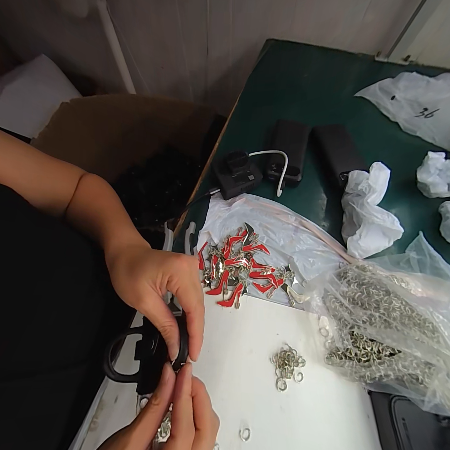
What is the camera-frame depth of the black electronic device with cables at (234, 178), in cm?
36.0
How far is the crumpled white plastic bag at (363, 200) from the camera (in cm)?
30.4
